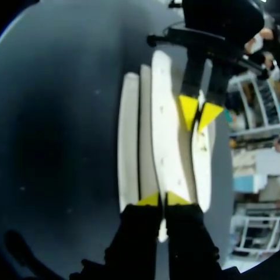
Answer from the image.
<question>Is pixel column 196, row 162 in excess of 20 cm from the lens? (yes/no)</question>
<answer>no</answer>
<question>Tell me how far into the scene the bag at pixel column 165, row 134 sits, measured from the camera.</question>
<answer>13.0 cm</answer>
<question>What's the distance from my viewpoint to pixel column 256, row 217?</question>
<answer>146.9 cm</answer>
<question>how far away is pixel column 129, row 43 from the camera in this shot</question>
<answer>17.4 cm</answer>
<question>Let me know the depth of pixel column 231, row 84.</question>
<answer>200.3 cm</answer>
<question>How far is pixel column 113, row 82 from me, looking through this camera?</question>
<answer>14.8 cm</answer>
